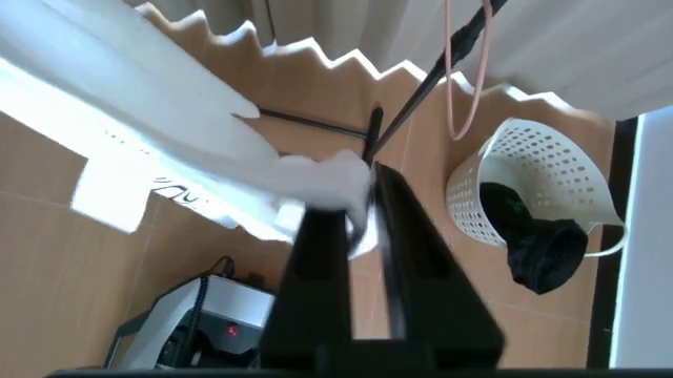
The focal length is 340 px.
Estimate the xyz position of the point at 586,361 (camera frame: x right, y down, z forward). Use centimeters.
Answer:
(94.8, 64.9, 125.2)

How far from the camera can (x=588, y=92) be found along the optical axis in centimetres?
116.2

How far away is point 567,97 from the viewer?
123.3 centimetres

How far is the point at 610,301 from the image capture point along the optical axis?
1218 mm

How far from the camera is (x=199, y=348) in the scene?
36.90 inches

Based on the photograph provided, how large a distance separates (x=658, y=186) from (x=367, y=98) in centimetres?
104.7

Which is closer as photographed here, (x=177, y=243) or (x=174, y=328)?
(x=174, y=328)

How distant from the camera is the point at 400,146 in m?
1.291

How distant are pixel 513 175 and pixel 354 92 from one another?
689mm

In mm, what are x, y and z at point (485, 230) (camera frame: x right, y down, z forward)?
(475, 132, 1052)

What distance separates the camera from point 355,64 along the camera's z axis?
131.9 centimetres

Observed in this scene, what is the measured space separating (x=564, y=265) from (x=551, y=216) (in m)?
0.282

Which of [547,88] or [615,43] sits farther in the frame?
[547,88]

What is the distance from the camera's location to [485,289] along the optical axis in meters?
1.256

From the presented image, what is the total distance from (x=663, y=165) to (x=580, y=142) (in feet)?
0.882

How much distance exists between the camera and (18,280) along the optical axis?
1127 mm

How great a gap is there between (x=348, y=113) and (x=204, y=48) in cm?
59.7

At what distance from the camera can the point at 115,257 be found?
1.166m

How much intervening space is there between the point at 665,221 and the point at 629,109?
1.315 feet

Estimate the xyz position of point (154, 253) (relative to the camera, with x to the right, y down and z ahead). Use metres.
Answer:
(-0.618, 0.229, 1.180)
